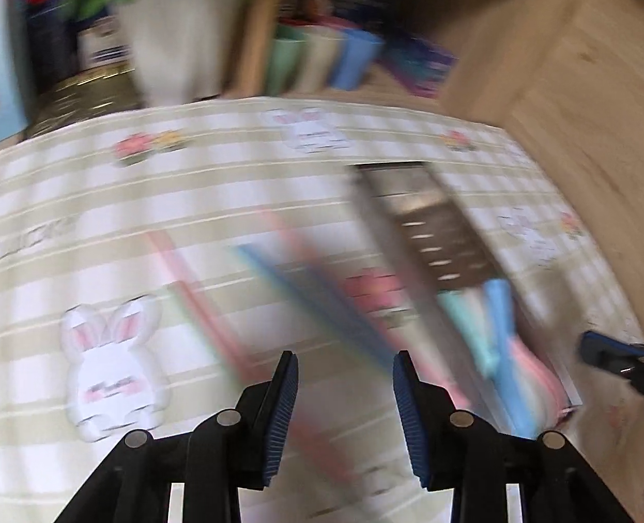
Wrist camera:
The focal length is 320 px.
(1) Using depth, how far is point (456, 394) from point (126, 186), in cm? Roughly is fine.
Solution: around 33 cm
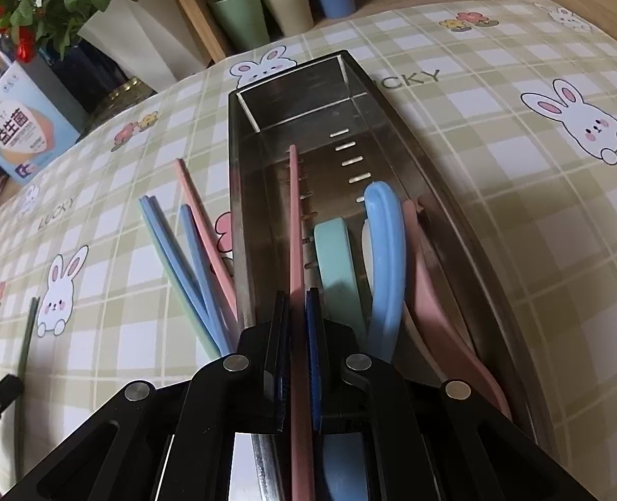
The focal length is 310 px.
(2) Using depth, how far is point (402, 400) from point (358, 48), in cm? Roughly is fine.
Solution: around 32 cm
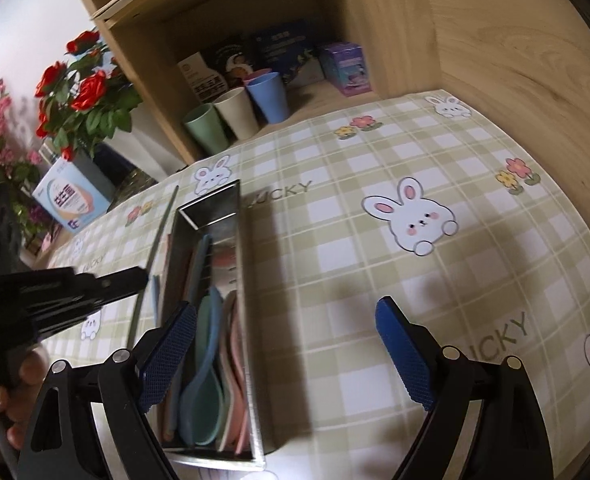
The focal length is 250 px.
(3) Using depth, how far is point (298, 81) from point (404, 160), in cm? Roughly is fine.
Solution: around 49 cm
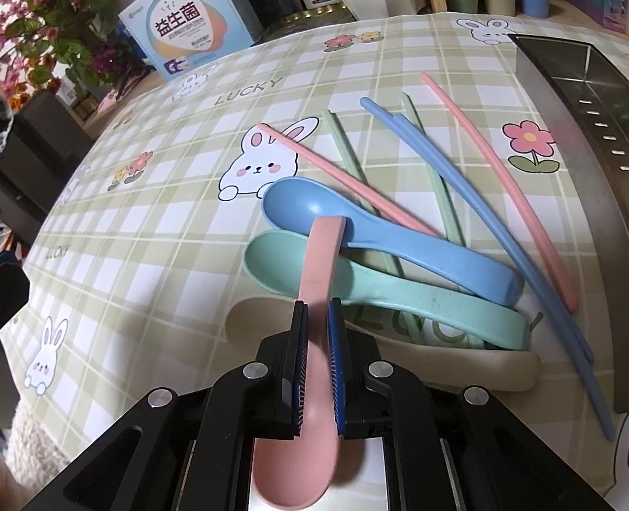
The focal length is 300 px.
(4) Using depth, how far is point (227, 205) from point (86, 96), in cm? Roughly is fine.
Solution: around 120 cm
